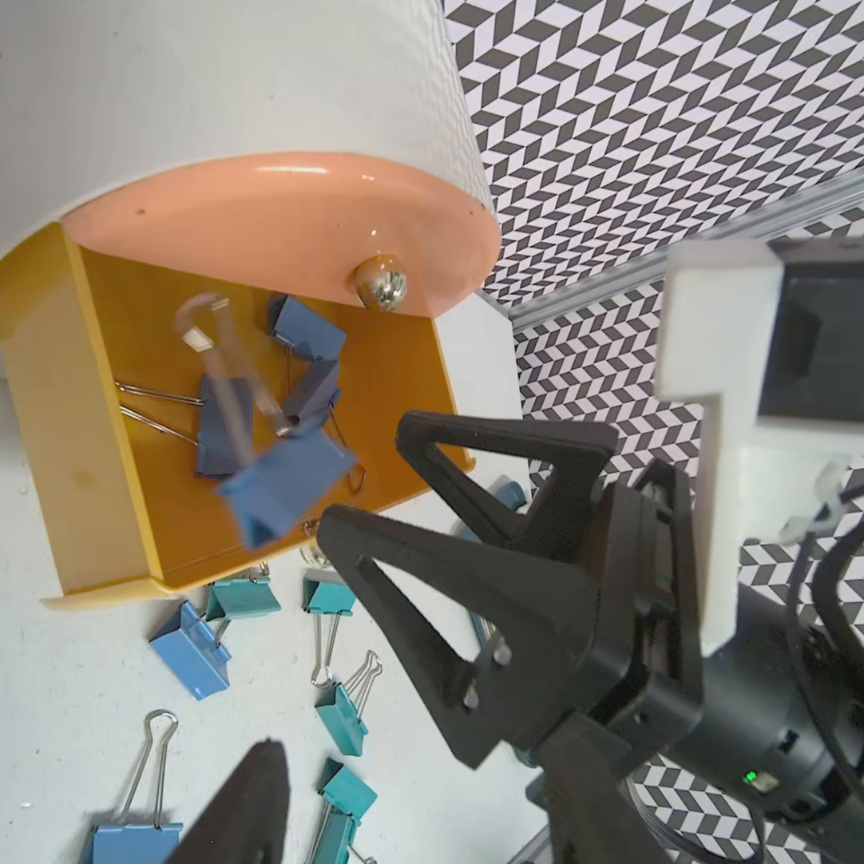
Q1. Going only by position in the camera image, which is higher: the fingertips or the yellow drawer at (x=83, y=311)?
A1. The yellow drawer at (x=83, y=311)

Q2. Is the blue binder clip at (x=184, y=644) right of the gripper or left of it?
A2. Left

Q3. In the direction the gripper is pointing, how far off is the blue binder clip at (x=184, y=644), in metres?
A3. ~0.184 metres

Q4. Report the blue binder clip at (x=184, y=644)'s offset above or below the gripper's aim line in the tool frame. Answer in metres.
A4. 0.166 metres down

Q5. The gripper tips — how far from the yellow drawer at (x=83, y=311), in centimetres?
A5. ~14.9 centimetres

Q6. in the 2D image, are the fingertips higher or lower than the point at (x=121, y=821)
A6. Higher

